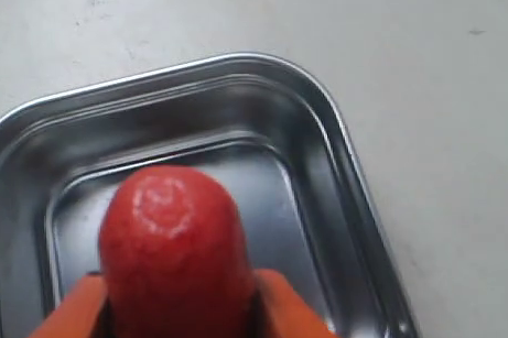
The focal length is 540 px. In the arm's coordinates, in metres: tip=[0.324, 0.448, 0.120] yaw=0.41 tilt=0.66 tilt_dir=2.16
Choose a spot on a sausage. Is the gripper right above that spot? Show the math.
Sausage: at (171, 255)
Where the gripper would land: (217, 319)
Gap right in the image ≈ 0.003 m
Gap up in the image ≈ 0.006 m
Image right, in the arm's axes = (cos(yaw), sin(yaw)) = (cos(0.41), sin(0.41)) = (0.917, 0.399)
Image up, in the arm's axes = (-sin(yaw), cos(yaw)) = (-0.399, 0.917)
Move = gap right * image right + gap up * image up = 0.003 * (0.917, 0.399) + 0.006 * (-0.399, 0.917) = (0.000, 0.007) m
Target = tip + move = (0.324, 0.448) + (0.000, 0.007) = (0.324, 0.455) m
Length of the move = sqrt(0.000^2 + 0.007^2) = 0.007 m
Lined up (within 0.02 m)? 0.007 < 0.02, so yes
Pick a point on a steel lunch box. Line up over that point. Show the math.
Steel lunch box: at (11, 202)
Where the gripper would land: (217, 319)
Gap right in the image ≈ -0.084 m
Gap up in the image ≈ 0.047 m
Image right, in the arm's axes = (cos(yaw), sin(yaw)) = (cos(0.41), sin(0.41)) = (0.917, 0.399)
Image up, in the arm's axes = (-sin(yaw), cos(yaw)) = (-0.399, 0.917)
Move = gap right * image right + gap up * image up = -0.084 * (0.917, 0.399) + 0.047 * (-0.399, 0.917) = (-0.096, 0.010) m
Target = tip + move = (0.324, 0.448) + (-0.096, 0.010) = (0.228, 0.458) m
Length of the move = sqrt((-0.096)^2 + 0.010^2) = 0.097 m
Lined up already (within 0.02 m)? 0.097 >= 0.02, so no
